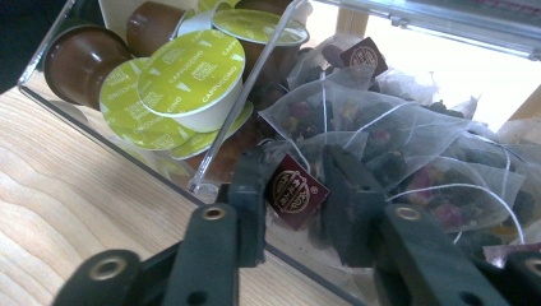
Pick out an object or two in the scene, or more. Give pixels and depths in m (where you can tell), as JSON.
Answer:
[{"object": "dark red paper tag", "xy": [294, 190], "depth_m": 0.087}, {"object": "clear divider", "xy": [246, 96]}]

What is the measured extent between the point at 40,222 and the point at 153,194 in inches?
3.02

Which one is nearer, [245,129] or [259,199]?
[259,199]

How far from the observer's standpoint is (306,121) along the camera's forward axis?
126 mm

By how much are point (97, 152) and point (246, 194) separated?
199mm

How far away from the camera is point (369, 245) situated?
0.07m

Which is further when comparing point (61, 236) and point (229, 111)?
point (61, 236)

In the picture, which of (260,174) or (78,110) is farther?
(78,110)

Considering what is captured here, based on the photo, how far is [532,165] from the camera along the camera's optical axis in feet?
0.35

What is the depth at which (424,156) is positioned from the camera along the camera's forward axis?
0.358 ft

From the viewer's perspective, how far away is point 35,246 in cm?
17.8

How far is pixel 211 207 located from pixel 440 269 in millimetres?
53

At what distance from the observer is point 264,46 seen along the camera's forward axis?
0.426ft

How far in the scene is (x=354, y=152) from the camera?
0.380ft

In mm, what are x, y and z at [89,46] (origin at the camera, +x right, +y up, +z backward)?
(-103, 61, -157)

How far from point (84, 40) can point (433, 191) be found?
19.2 centimetres

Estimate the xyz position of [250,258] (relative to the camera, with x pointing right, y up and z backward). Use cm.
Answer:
(-0.6, -3.0, -7.9)

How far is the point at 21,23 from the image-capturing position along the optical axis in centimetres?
76.8
